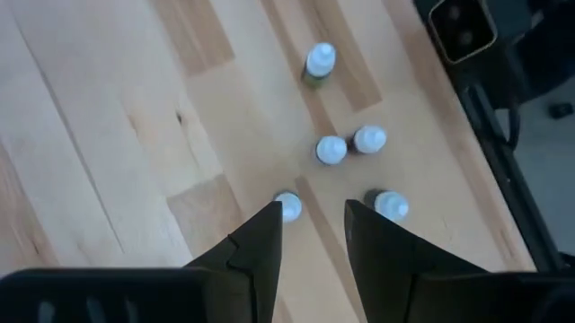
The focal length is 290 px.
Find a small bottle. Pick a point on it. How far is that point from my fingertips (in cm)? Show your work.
Where the fingertips would meet: pixel (316, 214), depth ≈ 11.0 cm
Small bottle: pixel (320, 61), depth ≈ 17.8 cm
Forward = object depth − fingertip depth = 17.8 − 11.0 = 6.8 cm
Right of the fingertips ≈ 0.9 cm
Down from the fingertips ≈ -8.2 cm
Straight-line distance = √(forward² + right² + down²) = √(6.8² + 0.9² + (-8.2)²) = 10.7 cm
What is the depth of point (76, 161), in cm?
20.9
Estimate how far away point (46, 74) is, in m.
0.21
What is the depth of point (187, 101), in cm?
21.4
